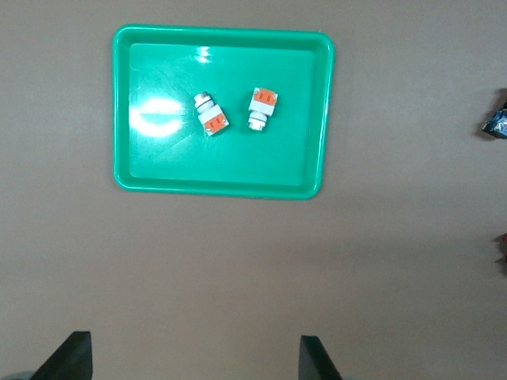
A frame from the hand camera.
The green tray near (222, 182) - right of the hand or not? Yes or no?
yes
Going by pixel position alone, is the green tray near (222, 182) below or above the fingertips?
The green tray near (222, 182) appears above the fingertips in the frame.
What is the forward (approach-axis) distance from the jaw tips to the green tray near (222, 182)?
439 millimetres along the approach axis.
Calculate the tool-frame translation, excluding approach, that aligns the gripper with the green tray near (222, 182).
Move the gripper 18 millimetres right and 91 millimetres up.
